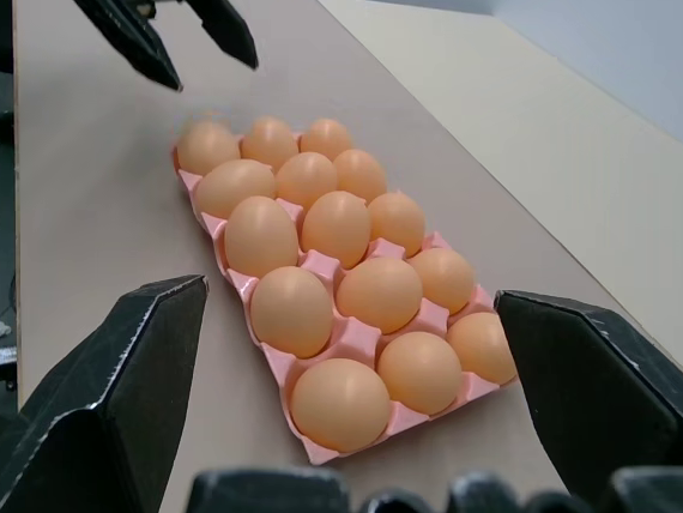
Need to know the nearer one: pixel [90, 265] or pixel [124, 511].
Pixel [124, 511].

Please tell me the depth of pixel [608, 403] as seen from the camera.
0.068 m.

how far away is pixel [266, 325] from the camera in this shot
0.213 m.

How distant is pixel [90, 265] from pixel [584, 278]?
0.341 m.

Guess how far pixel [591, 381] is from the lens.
0.071 m.

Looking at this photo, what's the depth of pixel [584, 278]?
0.364 m.

